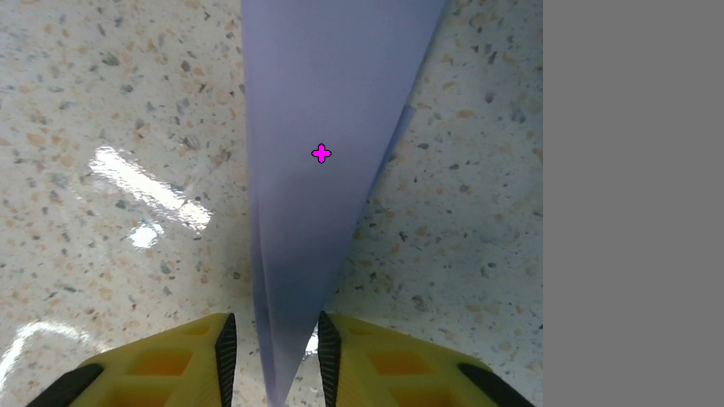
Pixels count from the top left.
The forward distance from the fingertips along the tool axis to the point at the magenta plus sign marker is two centimetres.
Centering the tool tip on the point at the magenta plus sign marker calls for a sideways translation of one centimetre to the right.
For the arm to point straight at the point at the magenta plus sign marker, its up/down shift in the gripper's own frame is five centimetres up.
